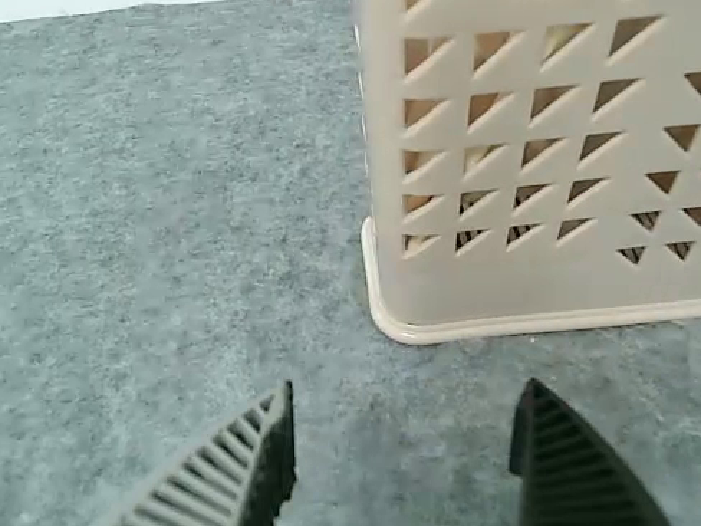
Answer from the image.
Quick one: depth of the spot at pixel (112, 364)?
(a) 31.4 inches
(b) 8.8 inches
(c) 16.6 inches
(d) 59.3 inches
(b)
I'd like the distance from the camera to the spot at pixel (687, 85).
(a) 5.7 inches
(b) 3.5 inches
(a)
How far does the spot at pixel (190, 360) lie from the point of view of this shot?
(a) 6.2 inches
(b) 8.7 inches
(b)
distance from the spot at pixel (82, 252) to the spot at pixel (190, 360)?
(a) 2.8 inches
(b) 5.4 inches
(a)
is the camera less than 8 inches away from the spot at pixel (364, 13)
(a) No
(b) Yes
(b)
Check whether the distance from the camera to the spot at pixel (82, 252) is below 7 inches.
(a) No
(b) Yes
(a)
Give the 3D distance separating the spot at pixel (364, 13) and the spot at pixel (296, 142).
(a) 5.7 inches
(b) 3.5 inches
(a)
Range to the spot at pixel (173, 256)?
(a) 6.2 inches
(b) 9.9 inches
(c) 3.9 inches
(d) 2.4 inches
(b)
